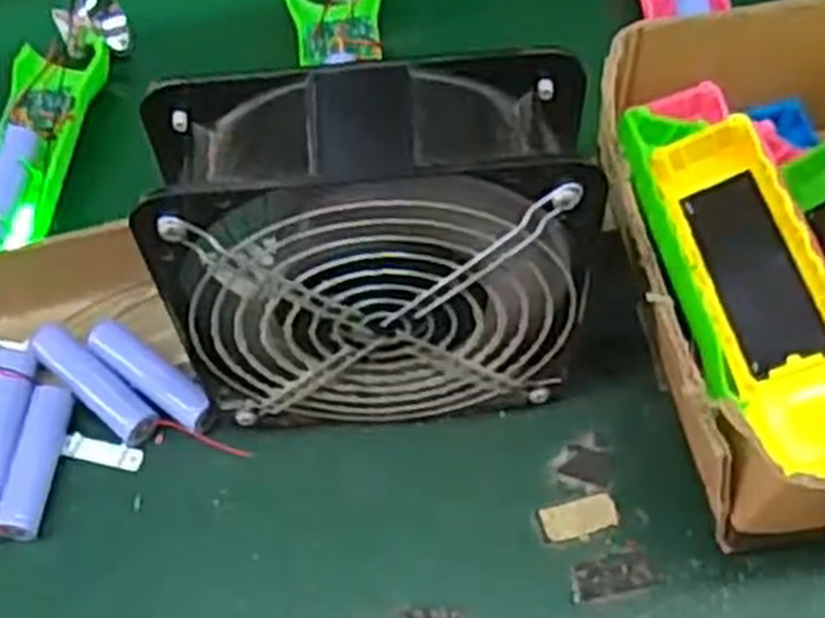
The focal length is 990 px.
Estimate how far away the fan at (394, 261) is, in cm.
37.0
